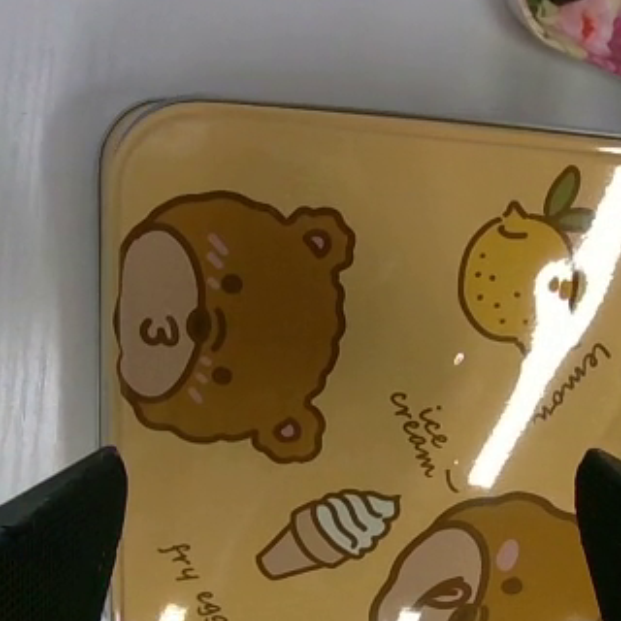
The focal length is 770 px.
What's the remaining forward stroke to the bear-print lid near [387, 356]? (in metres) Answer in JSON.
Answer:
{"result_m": 0.035}
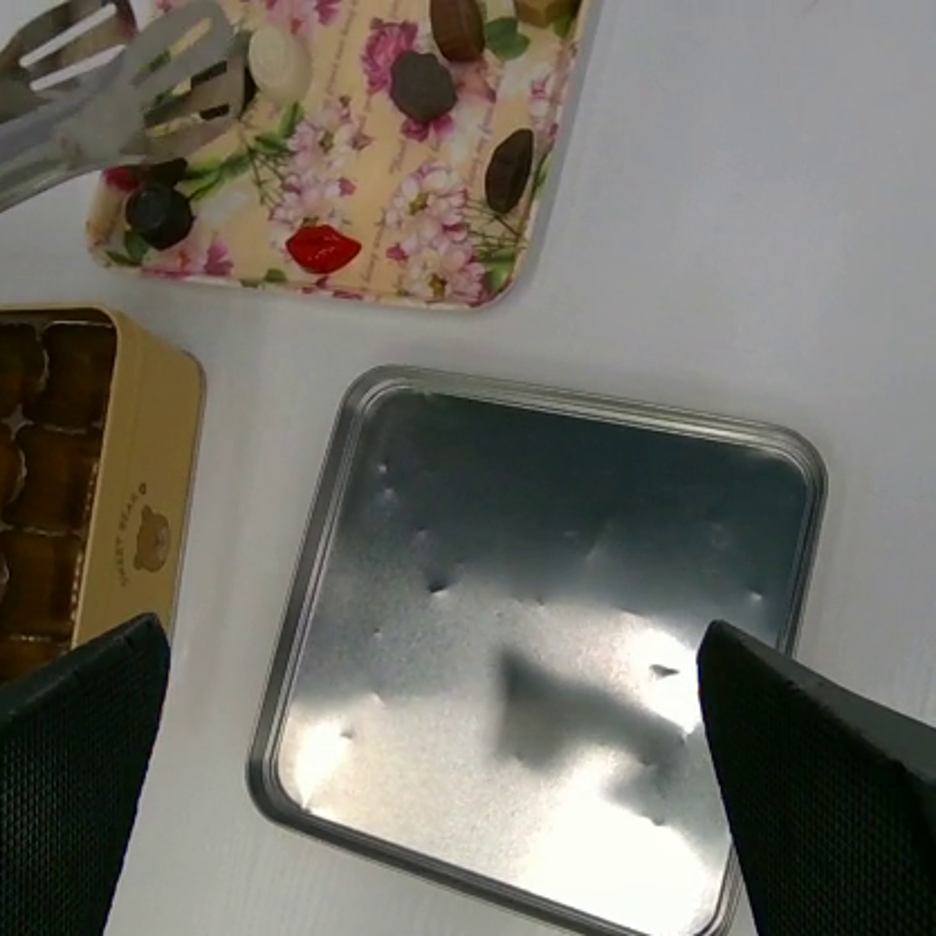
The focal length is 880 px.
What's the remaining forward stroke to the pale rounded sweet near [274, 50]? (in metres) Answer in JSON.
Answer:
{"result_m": 0.332}
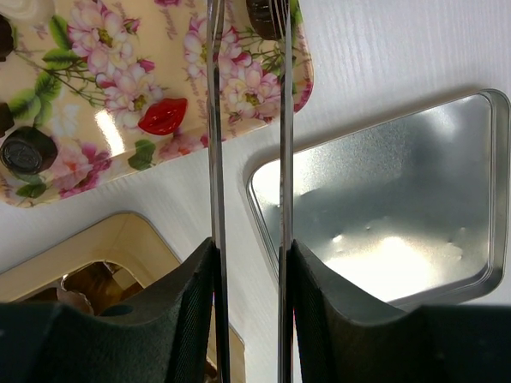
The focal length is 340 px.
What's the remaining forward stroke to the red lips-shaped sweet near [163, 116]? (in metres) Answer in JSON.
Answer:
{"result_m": 0.091}
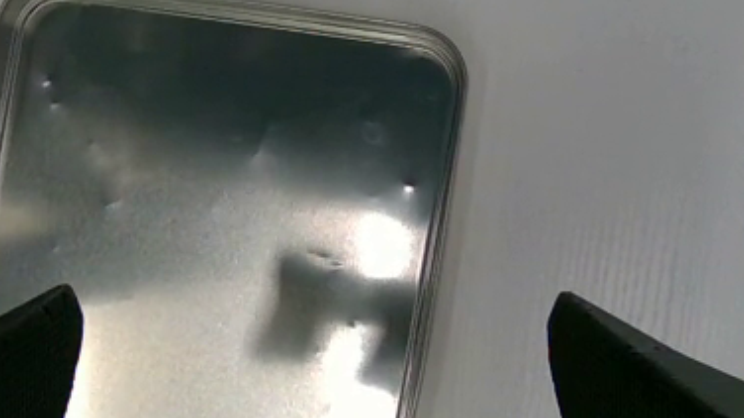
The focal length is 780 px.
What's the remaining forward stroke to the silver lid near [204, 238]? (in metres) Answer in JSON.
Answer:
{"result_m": 0.104}
